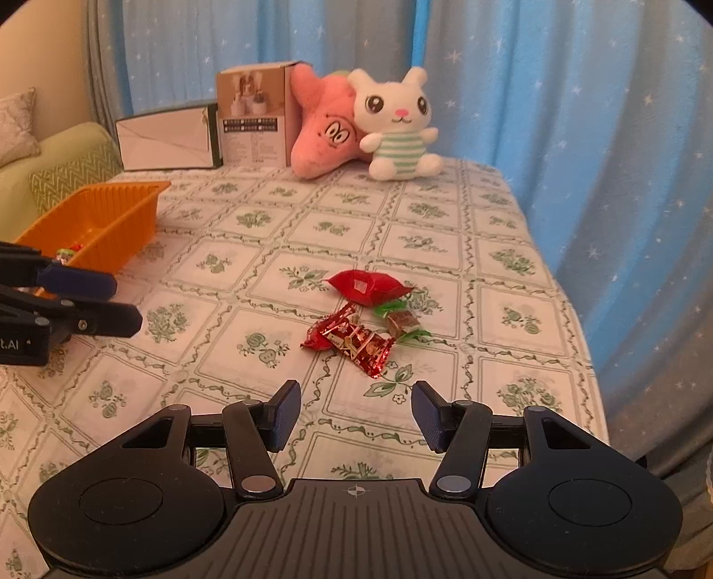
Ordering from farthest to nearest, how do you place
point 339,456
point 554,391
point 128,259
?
point 128,259 → point 554,391 → point 339,456

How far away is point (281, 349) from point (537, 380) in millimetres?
197

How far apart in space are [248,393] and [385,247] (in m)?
0.20

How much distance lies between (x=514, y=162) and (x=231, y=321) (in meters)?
0.65

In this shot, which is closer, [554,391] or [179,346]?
[554,391]

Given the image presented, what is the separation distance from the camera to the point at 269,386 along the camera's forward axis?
22.0cm

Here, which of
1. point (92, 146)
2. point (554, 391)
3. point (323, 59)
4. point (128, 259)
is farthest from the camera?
point (92, 146)

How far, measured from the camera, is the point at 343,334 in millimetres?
233

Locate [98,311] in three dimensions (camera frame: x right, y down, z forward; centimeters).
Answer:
(-13.0, 0.2, 13.2)

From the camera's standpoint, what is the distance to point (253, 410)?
0.298 ft

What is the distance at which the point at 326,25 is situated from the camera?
567 mm

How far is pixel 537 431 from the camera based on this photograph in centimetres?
7.1

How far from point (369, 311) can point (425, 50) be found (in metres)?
0.56

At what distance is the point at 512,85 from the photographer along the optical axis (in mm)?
496

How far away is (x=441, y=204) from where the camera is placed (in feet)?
1.42

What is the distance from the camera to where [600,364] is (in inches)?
31.66

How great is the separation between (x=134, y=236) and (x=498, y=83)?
652mm

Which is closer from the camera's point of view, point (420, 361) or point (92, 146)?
point (420, 361)

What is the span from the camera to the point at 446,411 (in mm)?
94

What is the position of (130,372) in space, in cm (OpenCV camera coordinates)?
(-17.8, 5.1, 21.7)

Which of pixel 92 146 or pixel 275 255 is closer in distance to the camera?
pixel 275 255

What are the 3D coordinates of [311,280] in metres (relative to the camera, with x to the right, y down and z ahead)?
(-0.040, -0.025, 0.304)

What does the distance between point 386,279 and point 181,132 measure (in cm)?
51.2
